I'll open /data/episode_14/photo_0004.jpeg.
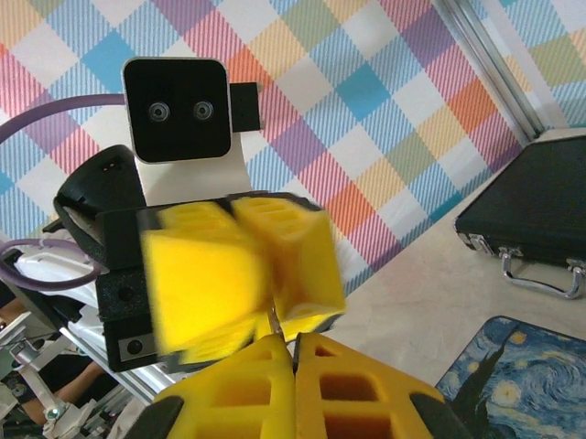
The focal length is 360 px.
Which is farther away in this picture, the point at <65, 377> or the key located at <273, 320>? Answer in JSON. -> {"result": "point at <65, 377>"}
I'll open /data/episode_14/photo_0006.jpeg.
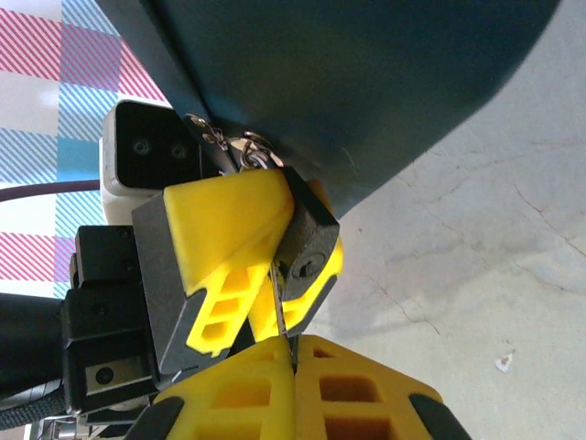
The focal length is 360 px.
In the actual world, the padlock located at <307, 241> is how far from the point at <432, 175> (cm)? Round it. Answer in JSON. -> {"result_cm": 12}
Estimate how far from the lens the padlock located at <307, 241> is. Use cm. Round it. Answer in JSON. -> {"result_cm": 10}
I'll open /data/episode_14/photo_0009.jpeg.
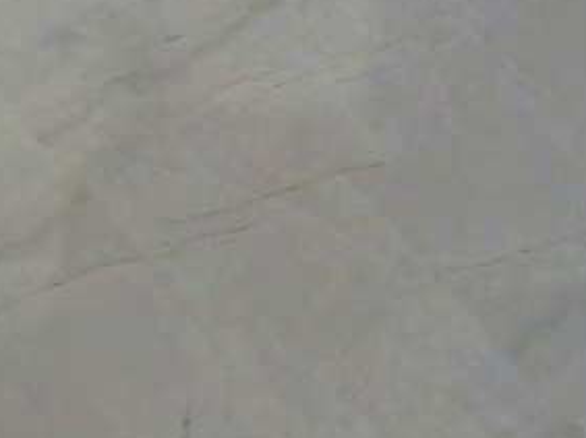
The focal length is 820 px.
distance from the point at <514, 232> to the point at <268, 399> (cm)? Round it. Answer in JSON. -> {"result_cm": 8}
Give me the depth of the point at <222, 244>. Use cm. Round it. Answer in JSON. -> {"result_cm": 22}
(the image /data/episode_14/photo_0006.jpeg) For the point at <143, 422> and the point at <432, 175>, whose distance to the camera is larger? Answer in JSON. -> {"result": "point at <432, 175>"}
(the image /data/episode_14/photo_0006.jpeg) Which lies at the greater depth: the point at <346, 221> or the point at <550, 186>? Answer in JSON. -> {"result": "point at <346, 221>"}
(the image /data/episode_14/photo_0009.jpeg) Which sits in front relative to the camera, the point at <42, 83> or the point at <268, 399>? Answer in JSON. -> {"result": "point at <268, 399>"}
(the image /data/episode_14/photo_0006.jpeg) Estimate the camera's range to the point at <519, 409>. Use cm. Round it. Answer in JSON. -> {"result_cm": 13}
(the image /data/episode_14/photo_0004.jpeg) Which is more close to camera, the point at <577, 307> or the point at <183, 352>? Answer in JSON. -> {"result": "point at <183, 352>"}
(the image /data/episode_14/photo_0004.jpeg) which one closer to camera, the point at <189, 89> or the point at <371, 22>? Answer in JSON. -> {"result": "point at <189, 89>"}
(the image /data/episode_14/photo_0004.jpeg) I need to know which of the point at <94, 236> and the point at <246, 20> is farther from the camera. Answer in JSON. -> {"result": "point at <246, 20>"}
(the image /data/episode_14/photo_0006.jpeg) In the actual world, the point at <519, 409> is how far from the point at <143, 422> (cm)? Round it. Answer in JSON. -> {"result_cm": 14}
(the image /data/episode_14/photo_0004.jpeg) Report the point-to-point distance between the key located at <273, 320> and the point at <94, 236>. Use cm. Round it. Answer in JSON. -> {"result_cm": 17}
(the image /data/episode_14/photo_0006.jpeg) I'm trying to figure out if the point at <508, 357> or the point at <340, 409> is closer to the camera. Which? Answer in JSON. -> {"result": "point at <340, 409>"}
